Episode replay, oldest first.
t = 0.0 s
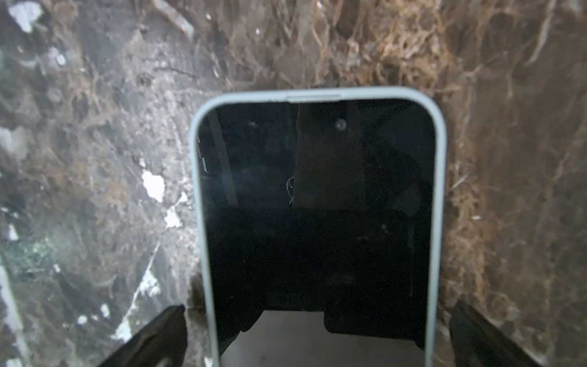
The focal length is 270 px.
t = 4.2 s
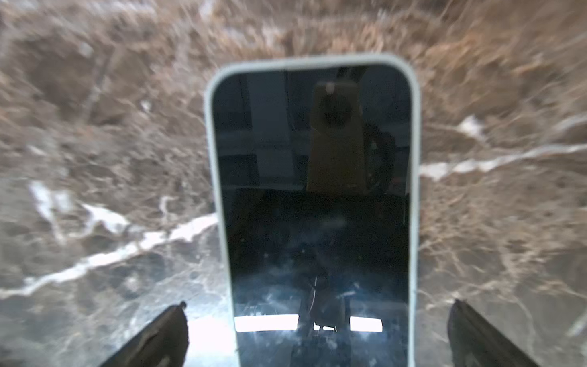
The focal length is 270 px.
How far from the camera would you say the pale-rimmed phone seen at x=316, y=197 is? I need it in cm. 10.9 cm
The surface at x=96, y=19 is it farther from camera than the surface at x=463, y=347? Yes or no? Yes
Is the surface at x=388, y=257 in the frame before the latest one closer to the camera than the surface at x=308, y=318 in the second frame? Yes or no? Yes
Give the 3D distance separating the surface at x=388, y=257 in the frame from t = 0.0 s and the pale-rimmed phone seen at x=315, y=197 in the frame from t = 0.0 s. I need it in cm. 3.2 cm
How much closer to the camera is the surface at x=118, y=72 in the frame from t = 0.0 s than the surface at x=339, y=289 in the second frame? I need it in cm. 2.5 cm
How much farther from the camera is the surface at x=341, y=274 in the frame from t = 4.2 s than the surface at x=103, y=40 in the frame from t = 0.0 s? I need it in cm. 2.5 cm
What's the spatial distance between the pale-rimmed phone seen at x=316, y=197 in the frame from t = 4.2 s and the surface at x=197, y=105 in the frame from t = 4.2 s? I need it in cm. 5.8 cm
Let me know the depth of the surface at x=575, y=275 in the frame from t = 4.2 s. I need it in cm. 10.2 cm
